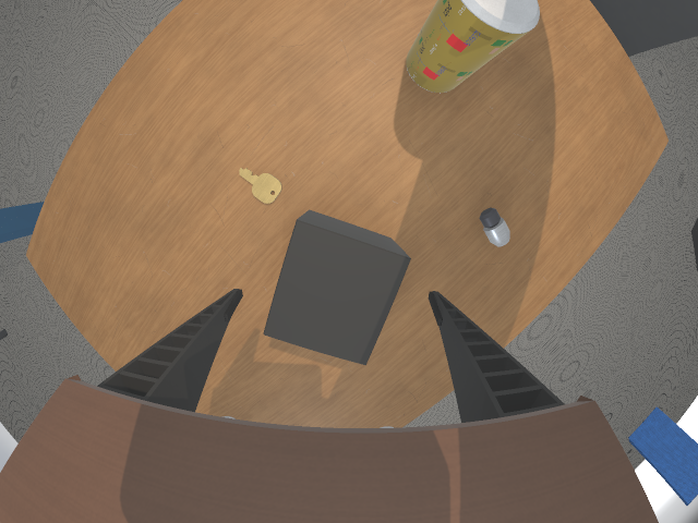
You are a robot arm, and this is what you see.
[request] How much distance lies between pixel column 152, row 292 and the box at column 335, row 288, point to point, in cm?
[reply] about 21.3 cm
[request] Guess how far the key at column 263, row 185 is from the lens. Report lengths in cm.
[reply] about 24.9 cm
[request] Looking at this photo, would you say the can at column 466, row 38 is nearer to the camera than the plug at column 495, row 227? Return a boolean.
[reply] true
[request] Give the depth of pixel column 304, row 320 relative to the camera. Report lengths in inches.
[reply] about 7.8 in
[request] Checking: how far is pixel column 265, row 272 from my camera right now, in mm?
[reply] about 271 mm
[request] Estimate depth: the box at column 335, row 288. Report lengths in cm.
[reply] about 19.2 cm
